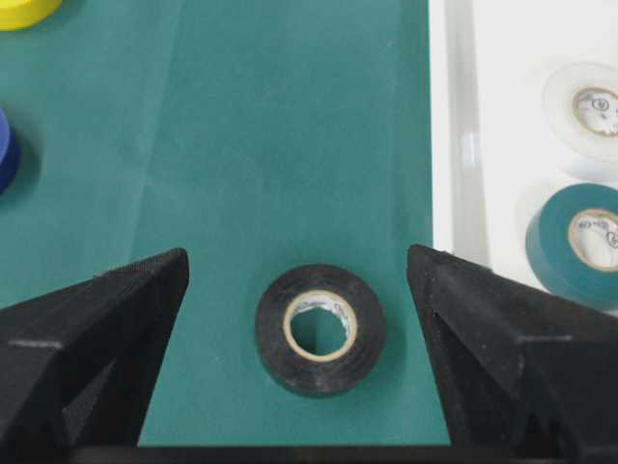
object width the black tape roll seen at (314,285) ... 6.4 centimetres
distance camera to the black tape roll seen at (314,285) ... 32.0 centimetres
